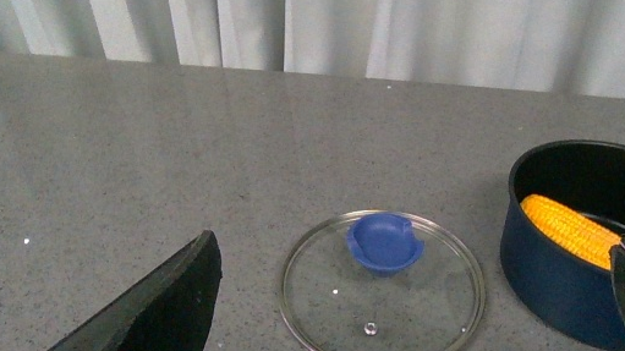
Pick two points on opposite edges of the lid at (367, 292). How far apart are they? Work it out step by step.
True size: about 16.6 cm
Edge pixels: (280, 292), (484, 292)
Apparent size = 484 - 280 = 204 px
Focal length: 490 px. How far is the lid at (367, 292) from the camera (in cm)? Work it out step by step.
Distance from the camera = focal length * true size / apparent size = 490 * 16.6 / 204 = 39.9 cm
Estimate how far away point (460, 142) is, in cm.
59.8
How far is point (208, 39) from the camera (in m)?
0.749
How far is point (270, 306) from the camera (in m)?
0.384
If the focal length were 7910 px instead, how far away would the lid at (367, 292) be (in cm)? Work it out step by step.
Distance from the camera = focal length * true size / apparent size = 7910 * 16.6 / 204 = 643.7 cm
